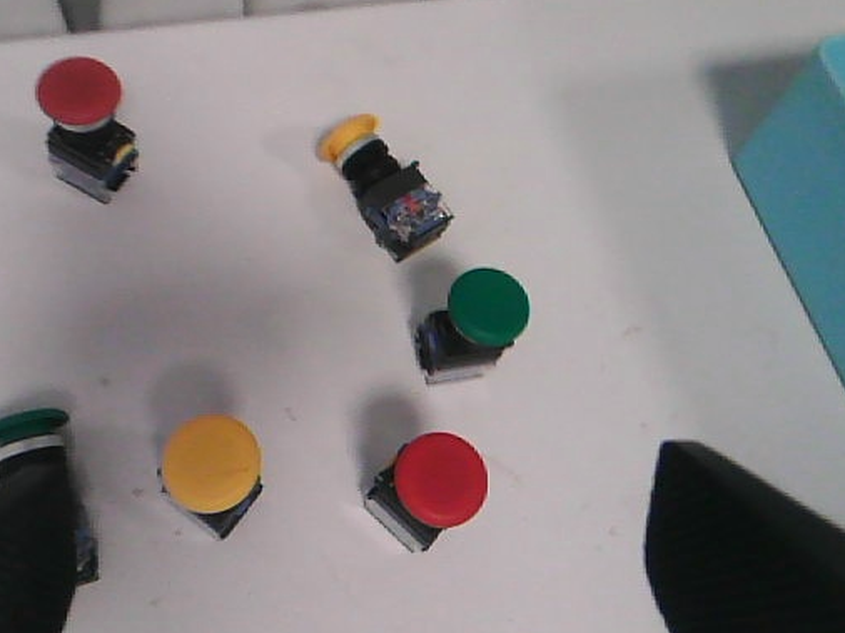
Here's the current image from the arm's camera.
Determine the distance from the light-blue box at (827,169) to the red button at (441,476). Close to 28.1 centimeters.
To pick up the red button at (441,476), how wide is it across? Maybe 3.8 centimeters.
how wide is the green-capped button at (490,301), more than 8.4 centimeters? No.
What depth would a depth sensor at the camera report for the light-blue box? It's roughly 44.6 centimeters from the lens.
